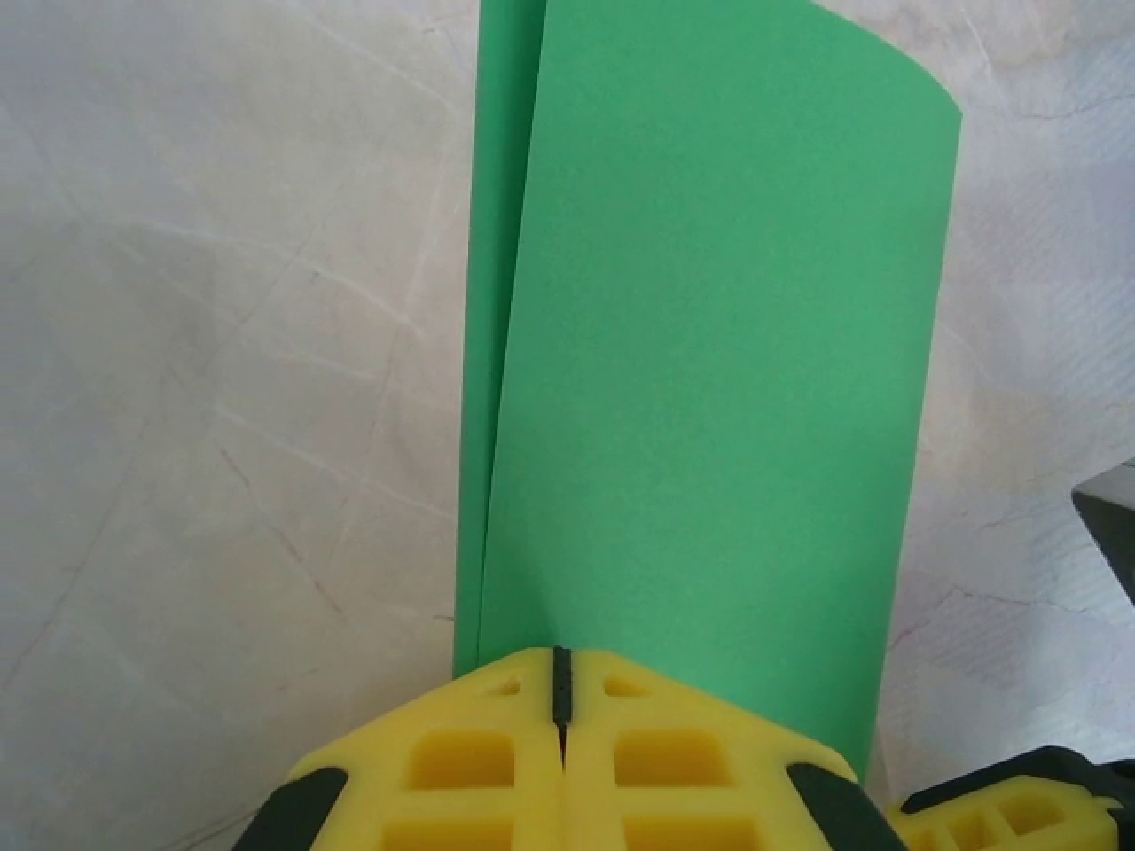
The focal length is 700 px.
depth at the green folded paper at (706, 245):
4 inches
